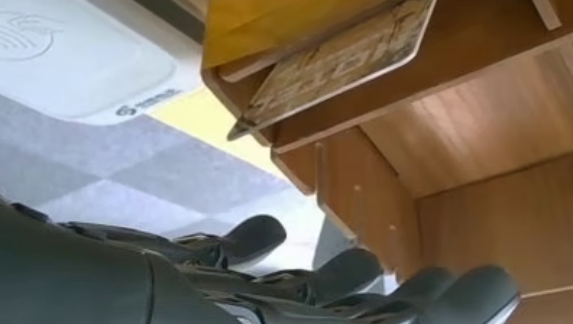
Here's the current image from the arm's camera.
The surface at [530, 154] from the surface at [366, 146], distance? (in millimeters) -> 69 mm
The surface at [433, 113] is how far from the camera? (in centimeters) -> 24.8 cm
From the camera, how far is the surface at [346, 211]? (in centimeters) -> 24.1 cm
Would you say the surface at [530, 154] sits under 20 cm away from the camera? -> nope
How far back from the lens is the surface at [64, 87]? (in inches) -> 10.9 in
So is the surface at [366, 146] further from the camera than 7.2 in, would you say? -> yep
